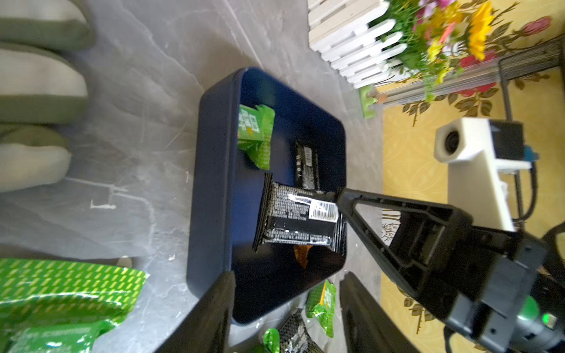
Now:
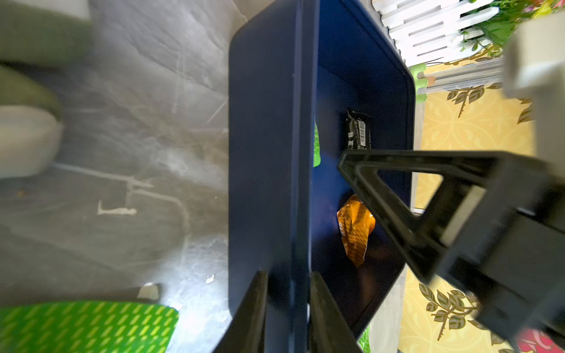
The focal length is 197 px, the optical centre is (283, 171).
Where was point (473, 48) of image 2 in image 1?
[400, 73]
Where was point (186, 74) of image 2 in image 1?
[150, 117]
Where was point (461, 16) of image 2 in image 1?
[382, 50]
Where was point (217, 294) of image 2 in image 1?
[178, 270]
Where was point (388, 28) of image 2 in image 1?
[329, 62]
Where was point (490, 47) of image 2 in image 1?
[416, 72]
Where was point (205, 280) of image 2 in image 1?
[168, 258]
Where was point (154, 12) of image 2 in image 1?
[126, 83]
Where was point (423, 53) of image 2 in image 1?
[365, 77]
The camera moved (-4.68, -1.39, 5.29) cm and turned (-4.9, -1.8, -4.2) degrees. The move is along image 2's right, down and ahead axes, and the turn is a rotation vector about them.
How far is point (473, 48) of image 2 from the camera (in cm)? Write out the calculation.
In image 1: (400, 73)
Lens distortion: small, but non-square pixels can throw off triangulation
Depth by eye ≈ 31.8 cm
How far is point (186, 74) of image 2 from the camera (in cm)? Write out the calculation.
In image 1: (150, 117)
Lens distortion: small, but non-square pixels can throw off triangulation
Depth by eye ≈ 10.0 cm
